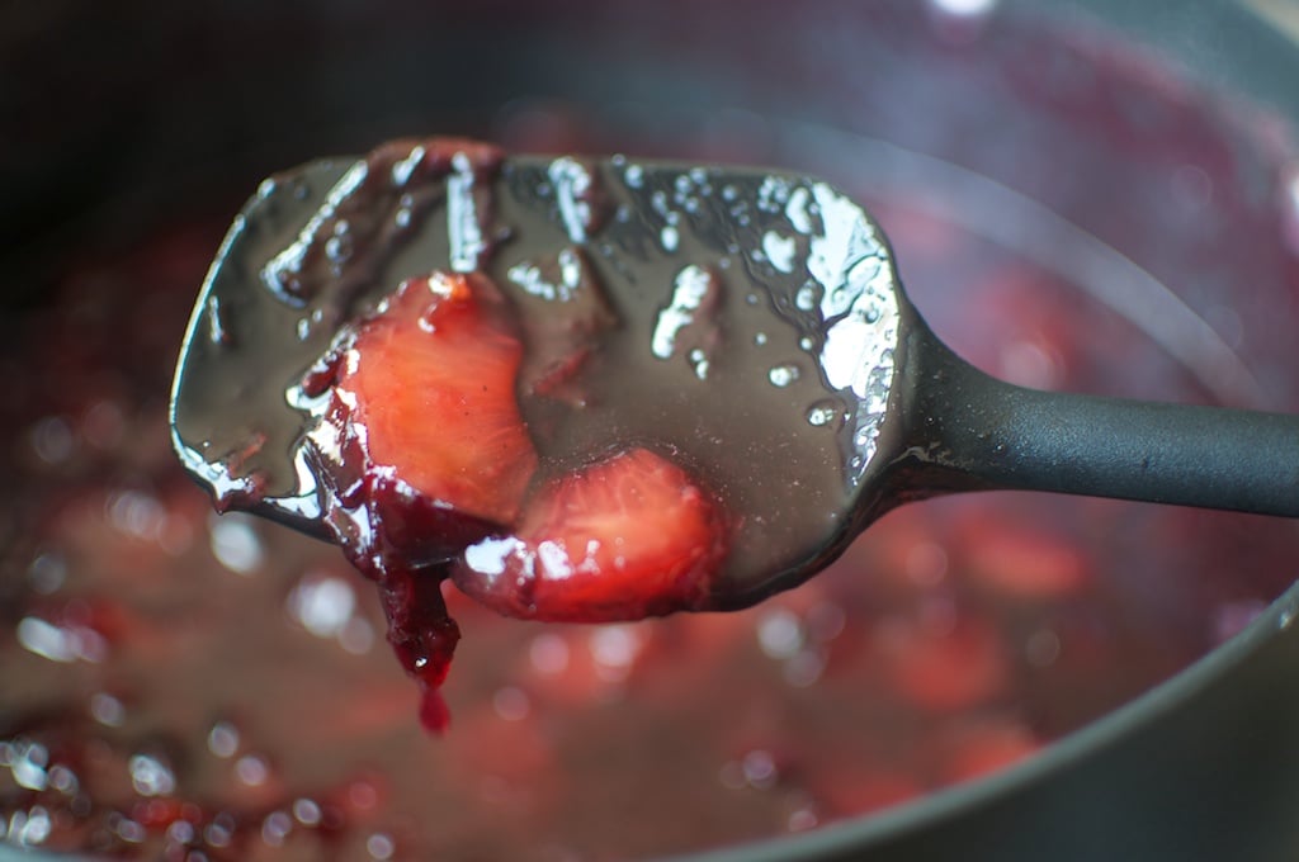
What is the real-world size of the spatula head @ (665,373) at its longest?
=> 8.6cm.
